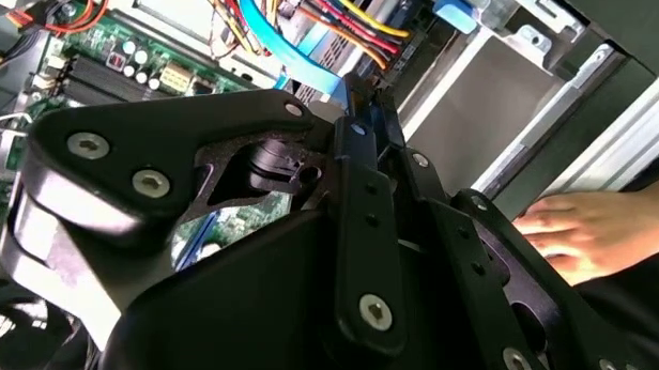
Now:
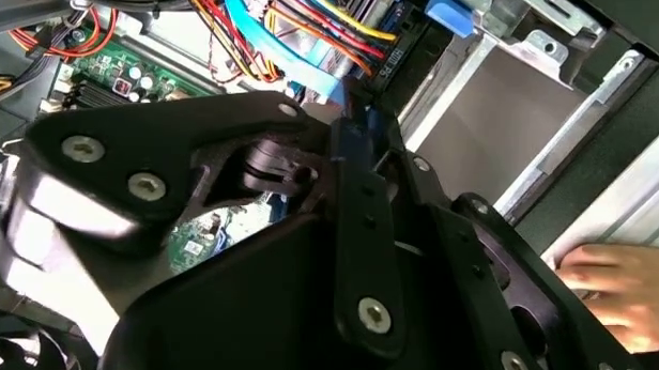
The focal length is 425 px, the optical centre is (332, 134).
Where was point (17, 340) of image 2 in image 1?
[23, 306]
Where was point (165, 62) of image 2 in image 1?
[158, 36]
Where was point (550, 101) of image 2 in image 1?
[530, 81]
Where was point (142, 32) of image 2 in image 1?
[134, 5]
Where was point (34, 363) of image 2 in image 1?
[42, 325]
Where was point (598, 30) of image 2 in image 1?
[578, 28]
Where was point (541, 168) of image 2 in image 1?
[524, 142]
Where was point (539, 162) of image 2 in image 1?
[522, 137]
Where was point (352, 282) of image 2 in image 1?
on the gripper
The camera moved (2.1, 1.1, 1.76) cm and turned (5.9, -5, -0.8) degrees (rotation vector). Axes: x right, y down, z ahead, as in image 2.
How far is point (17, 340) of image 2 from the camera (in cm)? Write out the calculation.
In image 1: (23, 306)
Lens distortion: small
Corrected for the turn = (23, 306) rotated by (-5.9, 5, 0.8) degrees = (61, 343)
Shift in x = 61 - 17 = 44 px
Pixels from centre = 61 - 332 = -271 px
Depth = (focal length × move right - pixels from centre × move ahead) / shift = (425 × 2.1 - (-271) × 1.76) / 44 = (892.5 - (-476.96)) / 44 = 1369.46 / 44 = 31.1 cm
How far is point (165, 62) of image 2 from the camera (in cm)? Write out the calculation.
In image 1: (158, 36)
Lens distortion: small
Corrected for the turn = (158, 36) rotated by (-5.9, 5, 0.8) degrees = (204, 81)
Shift in x = 204 - 165 = 39 px
Pixels from centre = 204 - 332 = -128 px
Depth = (focal length × move right - pixels from centre × move ahead) / shift = (425 × 2.1 - (-128) × 1.76) / 39 = (892.5 - (-225.28)) / 39 = 1117.78 / 39 = 28.7 cm
